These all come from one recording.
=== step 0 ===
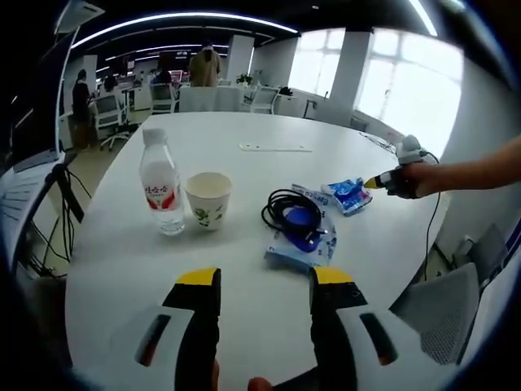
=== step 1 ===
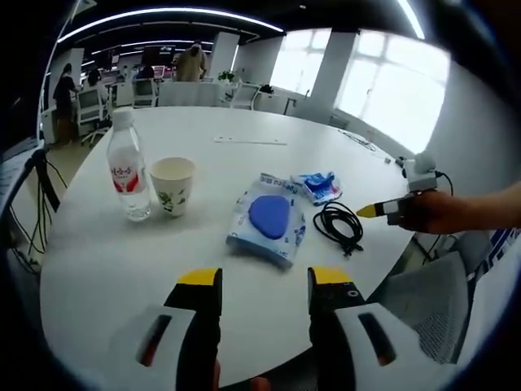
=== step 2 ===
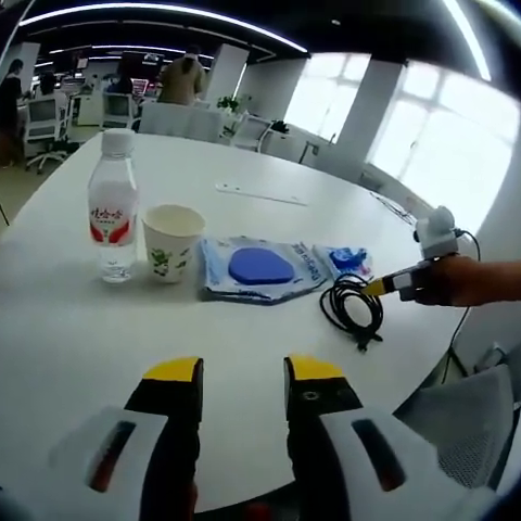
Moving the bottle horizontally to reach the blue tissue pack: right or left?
right
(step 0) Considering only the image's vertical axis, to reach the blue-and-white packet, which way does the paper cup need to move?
down
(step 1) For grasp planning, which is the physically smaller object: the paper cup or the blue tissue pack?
the paper cup
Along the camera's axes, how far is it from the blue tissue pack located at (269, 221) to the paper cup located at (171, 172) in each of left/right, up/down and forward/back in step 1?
left 6.3 inches, up 3.2 inches, back 1.6 inches
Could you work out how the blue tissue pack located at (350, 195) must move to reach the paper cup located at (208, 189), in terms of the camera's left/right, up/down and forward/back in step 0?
left 12.2 inches, up 0.4 inches, back 5.1 inches
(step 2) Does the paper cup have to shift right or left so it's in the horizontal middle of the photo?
right
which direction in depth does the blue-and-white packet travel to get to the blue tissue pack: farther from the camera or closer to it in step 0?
farther
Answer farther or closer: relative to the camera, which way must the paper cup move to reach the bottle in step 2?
closer
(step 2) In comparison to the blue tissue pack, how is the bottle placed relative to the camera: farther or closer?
closer
